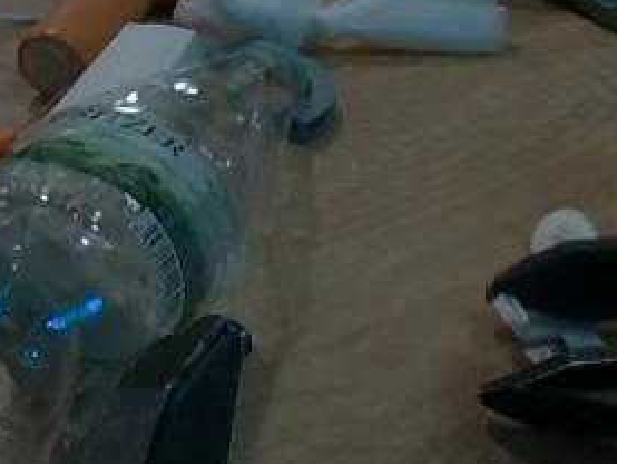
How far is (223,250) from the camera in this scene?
24.6 centimetres

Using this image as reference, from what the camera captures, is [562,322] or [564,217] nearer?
[562,322]

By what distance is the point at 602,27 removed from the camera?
1.472 ft

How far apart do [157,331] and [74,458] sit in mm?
141

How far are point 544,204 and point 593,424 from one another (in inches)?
4.68

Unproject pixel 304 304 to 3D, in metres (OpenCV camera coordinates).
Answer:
(0.000, 0.022, 0.282)

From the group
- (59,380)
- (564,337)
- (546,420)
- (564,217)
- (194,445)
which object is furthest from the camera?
(564,217)

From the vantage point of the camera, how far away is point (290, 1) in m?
0.391

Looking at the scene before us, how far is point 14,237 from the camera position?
0.208 m

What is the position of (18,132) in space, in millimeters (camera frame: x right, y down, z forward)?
(-105, -37, 349)

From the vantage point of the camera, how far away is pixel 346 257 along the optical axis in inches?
11.81

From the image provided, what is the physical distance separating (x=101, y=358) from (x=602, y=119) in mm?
248

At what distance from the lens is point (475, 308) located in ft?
0.923

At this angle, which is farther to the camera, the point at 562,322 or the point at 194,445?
the point at 562,322

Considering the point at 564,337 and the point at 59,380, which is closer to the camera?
the point at 59,380

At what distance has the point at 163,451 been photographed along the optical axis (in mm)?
83

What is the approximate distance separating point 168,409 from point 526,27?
396 mm

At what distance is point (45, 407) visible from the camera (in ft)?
0.694

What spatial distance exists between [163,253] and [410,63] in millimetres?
219

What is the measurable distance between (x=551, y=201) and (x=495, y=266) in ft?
0.152

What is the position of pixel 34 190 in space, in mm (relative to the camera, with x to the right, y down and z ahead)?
(-62, -10, 216)

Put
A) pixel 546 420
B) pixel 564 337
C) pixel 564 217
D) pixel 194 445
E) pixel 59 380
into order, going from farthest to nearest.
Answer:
pixel 564 217 > pixel 564 337 > pixel 546 420 > pixel 59 380 > pixel 194 445

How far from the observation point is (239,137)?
0.282 meters
